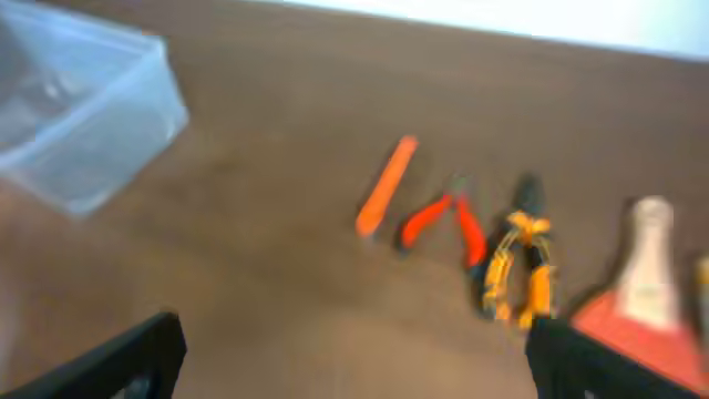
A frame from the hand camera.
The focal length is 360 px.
As for point (667, 349) and point (110, 237), the farther away is point (110, 237).
The Euclidean distance from point (357, 90) to point (632, 214) measures 330 mm.
In this image, the depth of point (185, 270) is roughly 323 mm.
Relative to the camera, point (357, 90) sits at a depth of 469 mm.
Seen from the camera, point (297, 61) lies at a depth of 515 mm.
